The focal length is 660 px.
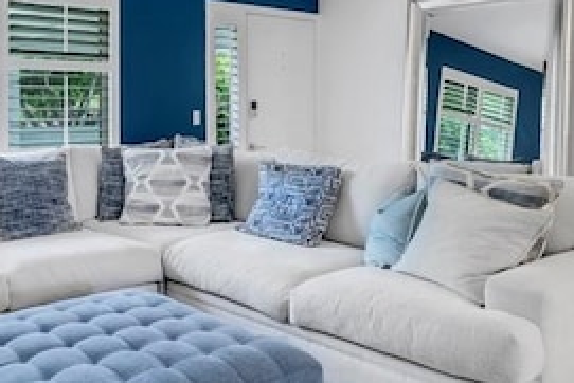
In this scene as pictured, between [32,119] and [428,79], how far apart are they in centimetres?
310

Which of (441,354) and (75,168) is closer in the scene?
(441,354)

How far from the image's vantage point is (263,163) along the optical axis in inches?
145

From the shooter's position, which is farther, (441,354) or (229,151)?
(229,151)

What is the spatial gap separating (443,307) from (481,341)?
19cm

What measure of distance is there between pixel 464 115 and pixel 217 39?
199cm

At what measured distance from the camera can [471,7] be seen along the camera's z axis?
529cm

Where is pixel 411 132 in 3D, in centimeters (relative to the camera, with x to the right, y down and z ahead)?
(95, -49, 561)

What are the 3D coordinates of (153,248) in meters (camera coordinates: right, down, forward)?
(-0.68, 0.29, 3.33)

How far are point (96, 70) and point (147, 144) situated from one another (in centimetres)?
67

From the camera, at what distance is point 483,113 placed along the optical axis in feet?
17.2

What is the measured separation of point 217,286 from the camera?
308cm

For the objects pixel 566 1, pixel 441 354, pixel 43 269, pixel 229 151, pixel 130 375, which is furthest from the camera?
pixel 566 1

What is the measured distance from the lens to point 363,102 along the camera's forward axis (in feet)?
19.5

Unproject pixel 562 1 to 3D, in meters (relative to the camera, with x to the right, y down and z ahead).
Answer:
(1.80, -1.30, 4.87)

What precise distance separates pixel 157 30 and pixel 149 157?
146 cm

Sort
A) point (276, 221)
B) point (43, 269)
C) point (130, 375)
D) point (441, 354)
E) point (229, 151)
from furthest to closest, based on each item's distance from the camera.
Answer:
1. point (229, 151)
2. point (276, 221)
3. point (43, 269)
4. point (441, 354)
5. point (130, 375)

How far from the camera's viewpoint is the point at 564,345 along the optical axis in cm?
245

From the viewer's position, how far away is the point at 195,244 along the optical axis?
10.9 ft

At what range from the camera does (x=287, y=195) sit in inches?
136

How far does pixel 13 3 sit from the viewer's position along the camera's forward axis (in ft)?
13.2

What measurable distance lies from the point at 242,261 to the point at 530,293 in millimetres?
1197

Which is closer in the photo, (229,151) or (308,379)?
(308,379)
